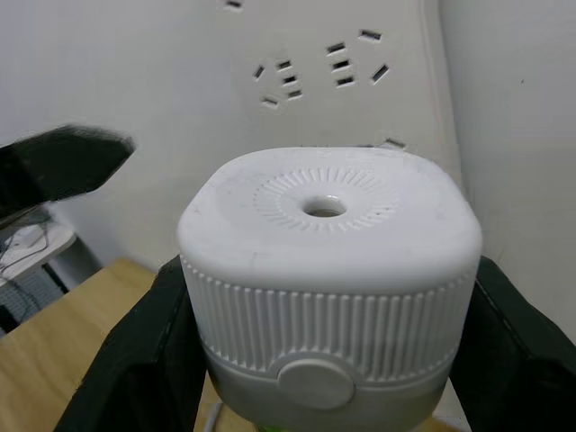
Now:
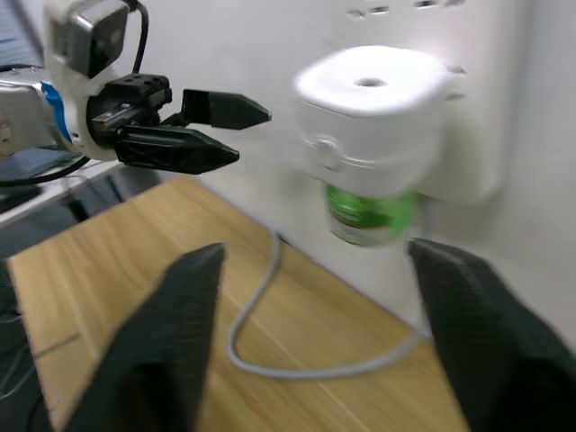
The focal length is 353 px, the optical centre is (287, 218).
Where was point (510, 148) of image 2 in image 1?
hidden
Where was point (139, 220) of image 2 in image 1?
[73, 321]
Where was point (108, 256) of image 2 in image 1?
[35, 374]
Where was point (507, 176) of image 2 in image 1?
hidden
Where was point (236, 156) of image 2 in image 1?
moved
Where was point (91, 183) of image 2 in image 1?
[15, 280]
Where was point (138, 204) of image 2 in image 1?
[70, 301]
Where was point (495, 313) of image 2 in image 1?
on the gripper
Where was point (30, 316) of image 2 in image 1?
out of view
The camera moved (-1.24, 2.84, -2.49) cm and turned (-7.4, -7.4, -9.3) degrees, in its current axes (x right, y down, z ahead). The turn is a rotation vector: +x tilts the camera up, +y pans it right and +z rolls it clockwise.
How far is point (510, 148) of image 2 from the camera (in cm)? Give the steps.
In image 1: hidden, so can't triangulate
Depth ≈ 18.2 cm
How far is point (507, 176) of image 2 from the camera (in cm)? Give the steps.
In image 1: hidden, so can't triangulate
Depth ≈ 19.1 cm
